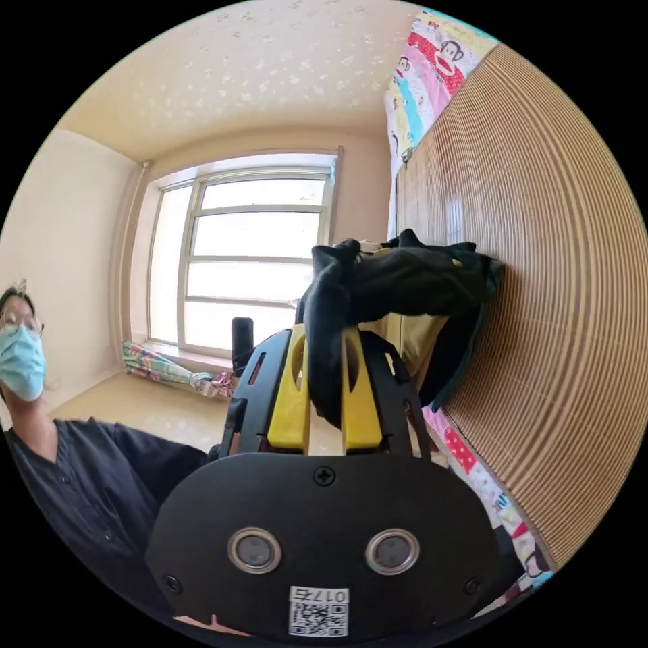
Input: How far back from the lens is the spot at (227,277) in meters? No need to be exact.
Output: 1.4 m.
Input: How far back from the lens is the spot at (233,273) in meters? No need to be exact.
Output: 1.4 m.
Input: How far back from the lens is the spot at (421,224) in meters? No need to be exact.
Output: 0.5 m.
Input: How far back from the lens is the spot at (257,180) in meters? No need to be exact.
Output: 1.2 m.
Input: How far back from the lens is the spot at (287,219) in meters? No need to be exact.
Output: 1.3 m.
